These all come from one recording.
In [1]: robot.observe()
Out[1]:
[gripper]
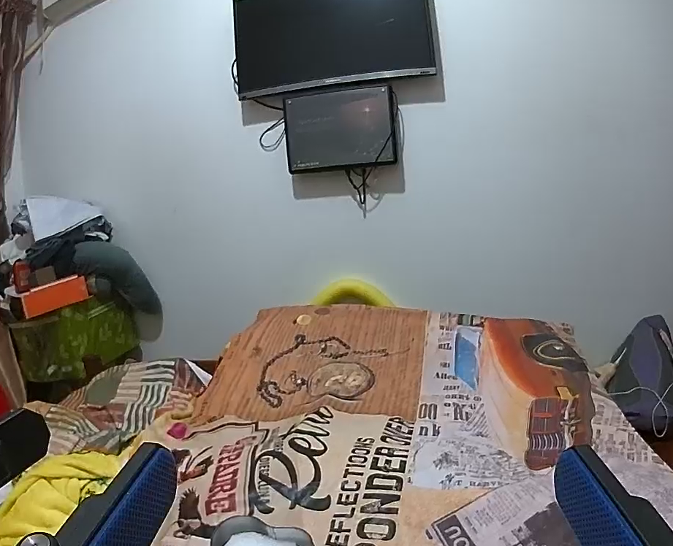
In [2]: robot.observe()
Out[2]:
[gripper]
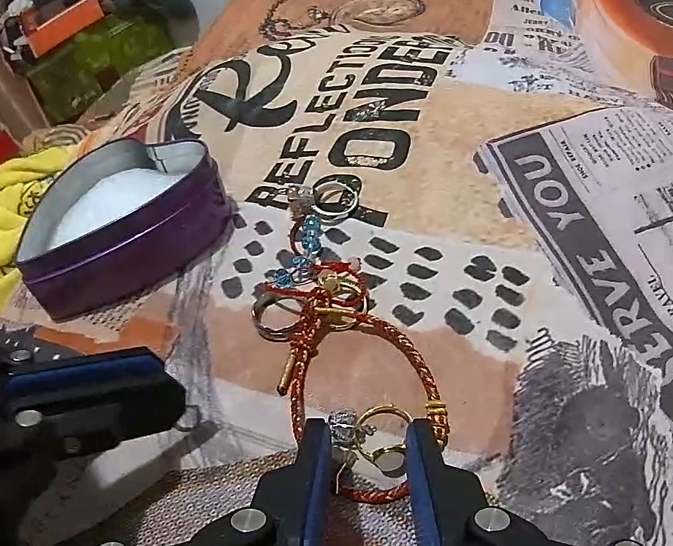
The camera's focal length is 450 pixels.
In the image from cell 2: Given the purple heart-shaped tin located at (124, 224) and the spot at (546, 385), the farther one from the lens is the purple heart-shaped tin located at (124, 224).
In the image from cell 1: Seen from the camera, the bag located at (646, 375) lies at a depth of 131 centimetres.
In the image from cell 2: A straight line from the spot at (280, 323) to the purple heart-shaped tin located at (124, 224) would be 7 centimetres long.
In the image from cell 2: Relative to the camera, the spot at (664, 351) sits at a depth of 13 centimetres.
